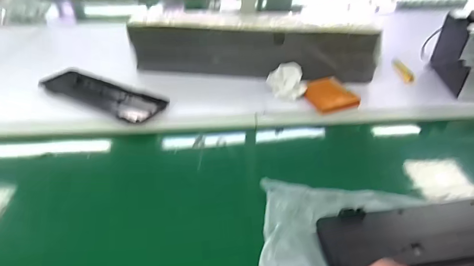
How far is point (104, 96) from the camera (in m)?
0.753
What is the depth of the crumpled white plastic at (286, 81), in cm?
74.2
